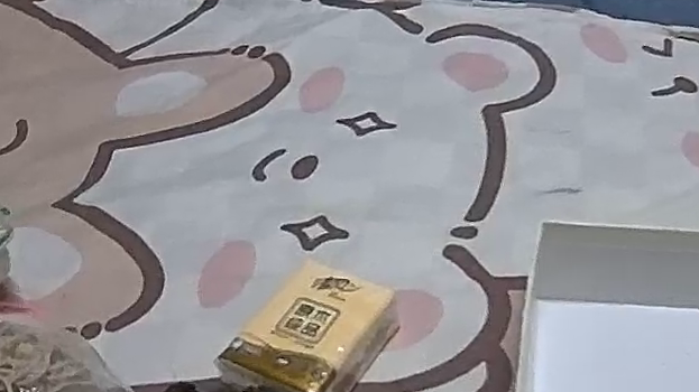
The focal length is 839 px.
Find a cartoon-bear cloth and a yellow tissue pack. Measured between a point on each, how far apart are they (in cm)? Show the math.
Cartoon-bear cloth: pixel (392, 103), depth ~ 53.7 cm
Yellow tissue pack: pixel (308, 342), depth ~ 36.8 cm
Offset in the image plane ~ 14.1 cm
Depth offset = 53.7 - 36.8 = 16.9 cm
Total distance = sqrt(offset in the image plane**2 + depth offset**2) = sqrt(14.1**2 + 16.9**2) = 22.0 cm
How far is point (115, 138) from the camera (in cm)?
52.7
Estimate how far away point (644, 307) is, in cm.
40.6
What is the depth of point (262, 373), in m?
0.358
